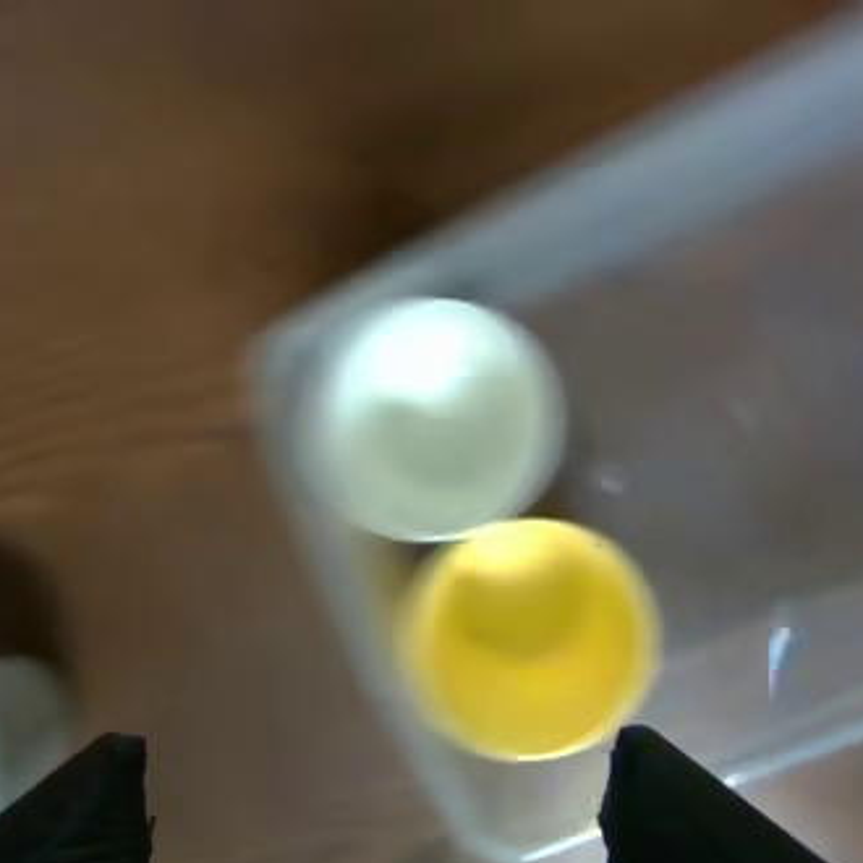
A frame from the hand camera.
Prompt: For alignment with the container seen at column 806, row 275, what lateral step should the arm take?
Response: 18cm to the right.

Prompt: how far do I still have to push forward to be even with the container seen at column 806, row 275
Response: ~27cm.

